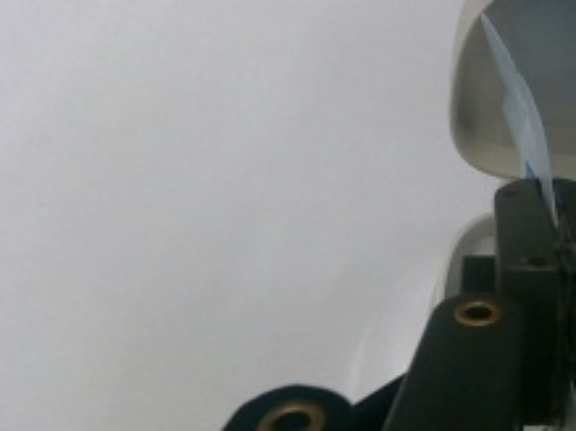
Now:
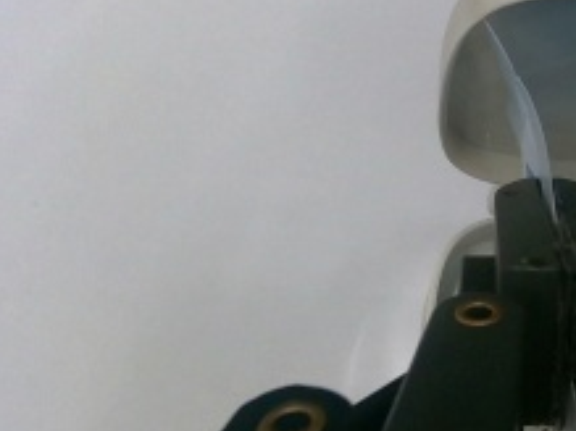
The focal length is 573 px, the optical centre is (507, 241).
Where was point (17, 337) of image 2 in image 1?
[17, 337]
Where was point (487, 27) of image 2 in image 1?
[501, 10]
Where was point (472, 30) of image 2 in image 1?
[486, 12]
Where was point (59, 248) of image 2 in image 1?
[62, 248]
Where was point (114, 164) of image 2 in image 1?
[120, 166]
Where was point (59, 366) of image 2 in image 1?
[58, 366]
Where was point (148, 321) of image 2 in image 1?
[150, 322]
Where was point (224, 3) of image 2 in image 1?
[233, 13]
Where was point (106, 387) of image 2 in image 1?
[105, 388]
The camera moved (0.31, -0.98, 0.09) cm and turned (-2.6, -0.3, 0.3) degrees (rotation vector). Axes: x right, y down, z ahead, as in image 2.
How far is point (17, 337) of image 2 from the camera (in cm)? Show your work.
Same point in image 1: (17, 337)
Lens distortion: too large to triangulate
Depth by eye: about 22.9 cm
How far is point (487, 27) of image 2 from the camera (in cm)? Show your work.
Same point in image 1: (501, 10)
Lens distortion: small
With the camera's turn undone = (501, 10) rotated by (2.6, 0.3, -0.3) degrees = (503, -21)
Parallax in y = -21 - 27 = -48 px
Pixels from centre = -21 - 241 = -262 px
Depth = (focal length * move down - pixels from centre * move ahead) / parallax = (573 * (-0.98) - (-262) * 0.09) / (-48) = (-561.54 - (-23.58)) / (-48) = -537.96 / (-48) = 11.2 cm
